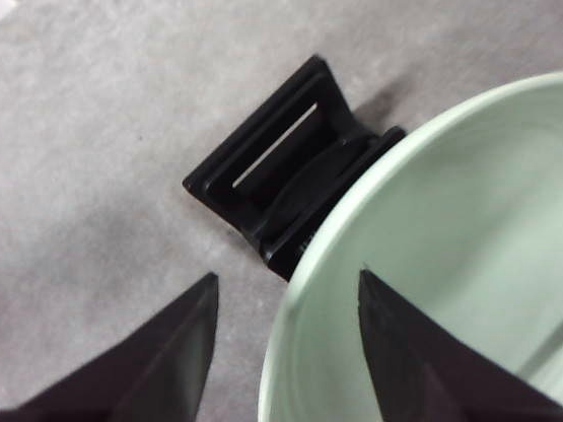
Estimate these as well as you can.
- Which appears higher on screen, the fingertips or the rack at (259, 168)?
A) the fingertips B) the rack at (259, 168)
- B) the rack at (259, 168)
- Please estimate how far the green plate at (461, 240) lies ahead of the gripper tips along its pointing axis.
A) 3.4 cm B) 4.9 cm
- B) 4.9 cm
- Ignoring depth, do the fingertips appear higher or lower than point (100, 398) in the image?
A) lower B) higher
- B) higher
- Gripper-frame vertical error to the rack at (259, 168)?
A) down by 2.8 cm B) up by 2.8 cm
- A) down by 2.8 cm
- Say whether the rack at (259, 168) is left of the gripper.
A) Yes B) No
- A) Yes
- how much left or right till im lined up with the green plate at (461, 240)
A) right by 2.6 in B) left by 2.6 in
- A) right by 2.6 in
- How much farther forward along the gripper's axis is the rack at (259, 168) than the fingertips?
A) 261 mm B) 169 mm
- B) 169 mm
